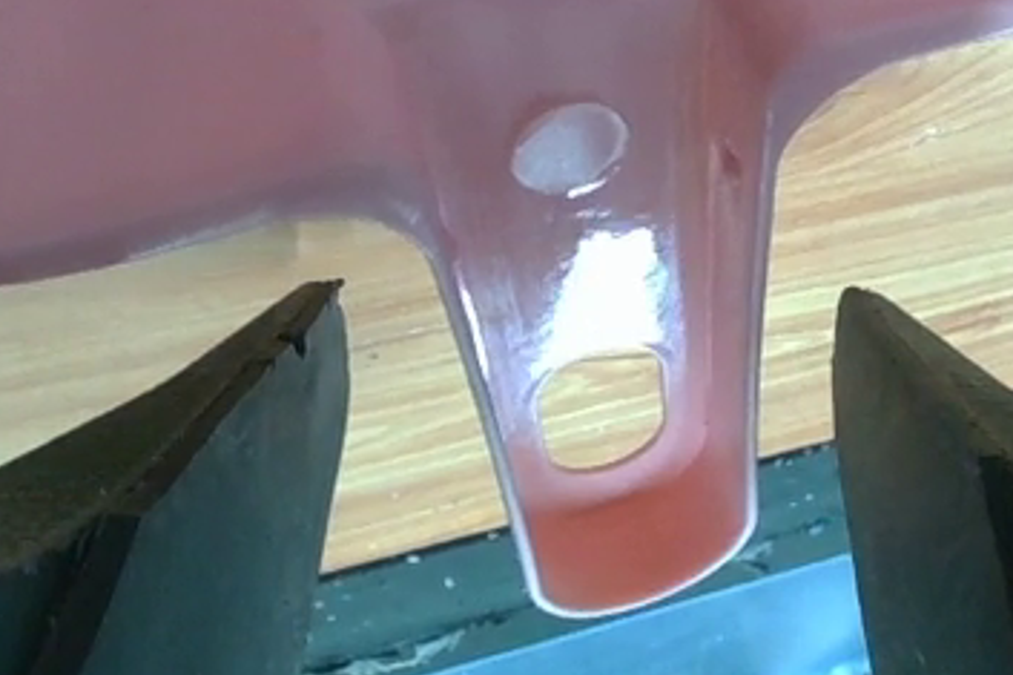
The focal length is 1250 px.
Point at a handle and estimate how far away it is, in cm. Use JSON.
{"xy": [581, 78], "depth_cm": 9.5}
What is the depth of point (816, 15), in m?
0.09
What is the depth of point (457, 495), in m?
0.26
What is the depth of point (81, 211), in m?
0.08
